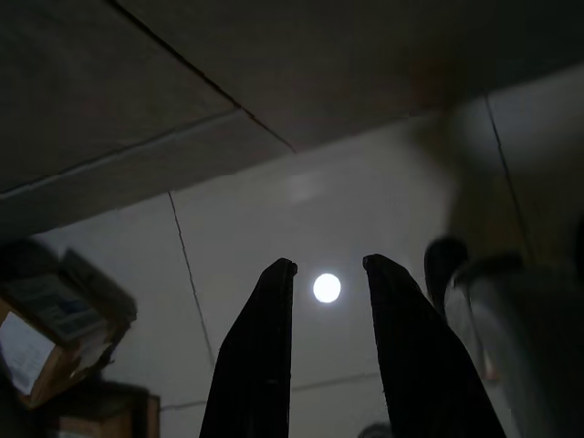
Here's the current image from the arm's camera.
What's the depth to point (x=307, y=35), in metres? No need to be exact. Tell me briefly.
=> Judging by eye, point (x=307, y=35) is 0.24 m from the camera.
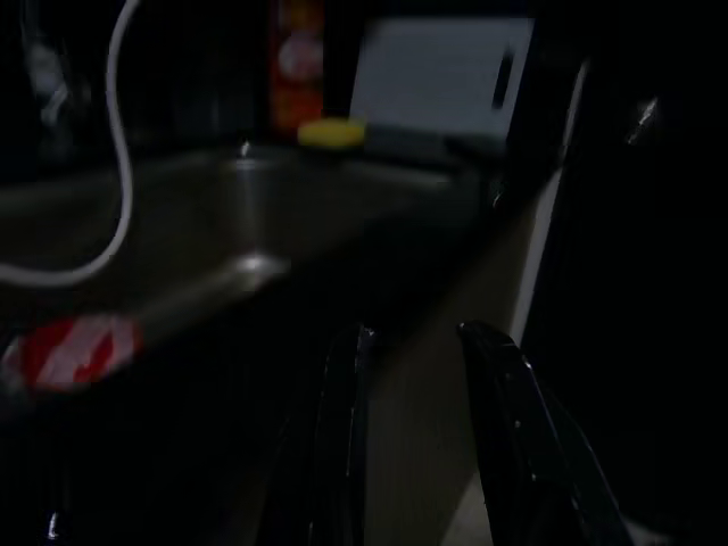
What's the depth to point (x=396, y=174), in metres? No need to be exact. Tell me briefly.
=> Judging by eye, point (x=396, y=174) is 0.64 m from the camera.
